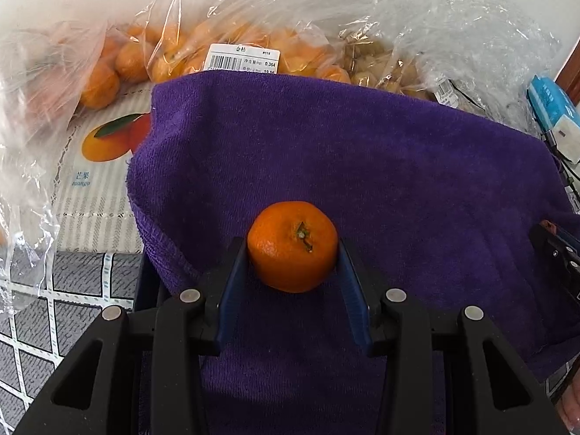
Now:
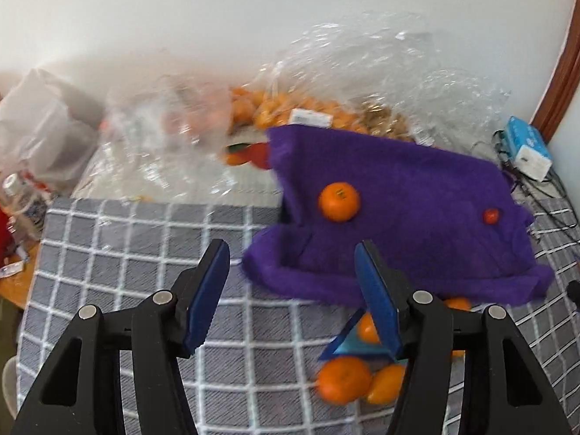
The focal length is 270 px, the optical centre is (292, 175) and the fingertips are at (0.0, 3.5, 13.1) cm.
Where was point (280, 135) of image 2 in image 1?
[176, 95]
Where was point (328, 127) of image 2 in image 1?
[275, 72]
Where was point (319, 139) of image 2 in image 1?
[252, 98]
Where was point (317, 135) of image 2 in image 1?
[248, 90]
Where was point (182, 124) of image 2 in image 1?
[21, 101]
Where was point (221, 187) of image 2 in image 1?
[75, 211]
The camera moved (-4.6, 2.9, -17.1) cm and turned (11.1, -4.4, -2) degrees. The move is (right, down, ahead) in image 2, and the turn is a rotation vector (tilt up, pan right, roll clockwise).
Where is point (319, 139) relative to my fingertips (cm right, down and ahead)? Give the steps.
Same point in image 1: (252, 98)
Lens distortion: small
With the camera's turn undone = (252, 98) rotated by (-11.1, 4.4, 2) degrees = (276, 152)
Shift in x = 276 − 319 = -43 px
Pixels from centre = 276 − 292 = -16 px
Depth = (focal length × move right − pixels from centre × move ahead) / shift = (270 × (-4.6) − (-16) × (-17.1)) / (-43) = (-1242 − 273.6) / (-43) = -1515.6 / (-43) = 35.2 cm
Right of the camera = (x − centre x) × depth / focal length = (319 − 292) × 35.2 / 270 = 3.5 cm
Down from the camera = (y − centre y) × depth / focal length = (139 − 175) × 35.2 / 270 = -4.7 cm
Offset = (right, down, depth) − fingertips = (3.5, -4.7, 35.2) − (0.0, 3.5, 13.1) = (3.5, -8.2, 22.1) cm
Would the fingertips close on that exact spot? no
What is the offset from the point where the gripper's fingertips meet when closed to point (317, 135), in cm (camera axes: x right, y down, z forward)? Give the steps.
Same point in image 1: (248, 90)
Lens distortion: small
With the camera's turn undone = (248, 90) rotated by (-11.1, 4.4, 2) degrees = (272, 144)
Shift in x = 272 − 317 = -45 px
Pixels from centre = 272 − 292 = -20 px
Depth = (focal length × move right − pixels from centre × move ahead) / shift = (270 × (-4.6) − (-20) × (-17.1)) / (-45) = (-1242 − 342) / (-45) = -1584 / (-45) = 35.2 cm
Right of the camera = (x − centre x) × depth / focal length = (317 − 292) × 35.2 / 270 = 3.3 cm
Down from the camera = (y − centre y) × depth / focal length = (135 − 175) × 35.2 / 270 = -5.2 cm
Offset = (right, down, depth) − fingertips = (3.3, -5.2, 35.2) − (0.0, 3.5, 13.1) = (3.3, -8.7, 22.1) cm
Would the fingertips close on that exact spot? no
